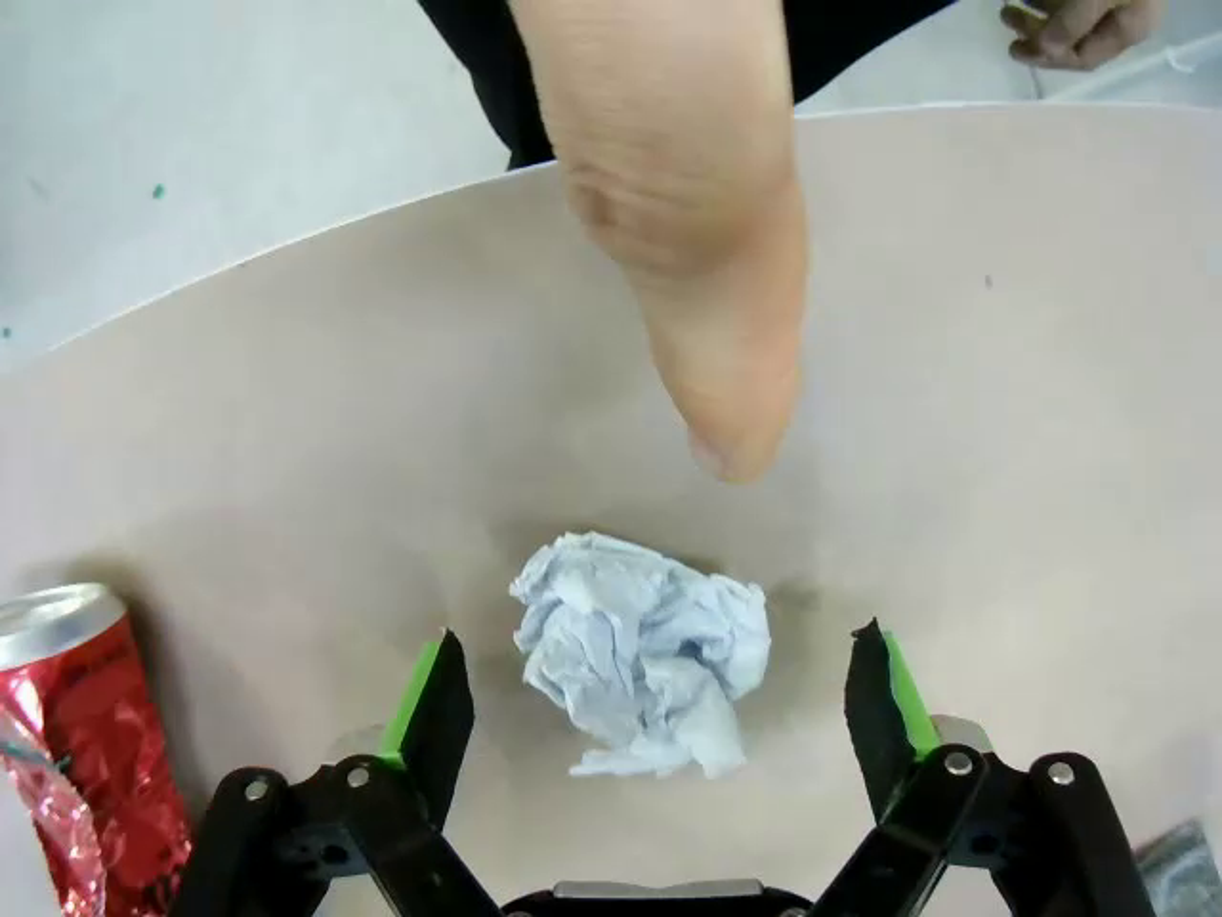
Tell me how far into the scene the bench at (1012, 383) sits, measured from the camera. -> 157 mm
Does the paper ball measure wider than 20 mm across? Answer yes or no. -> Yes
At what distance from the camera does the paper ball appear? -> 137 mm
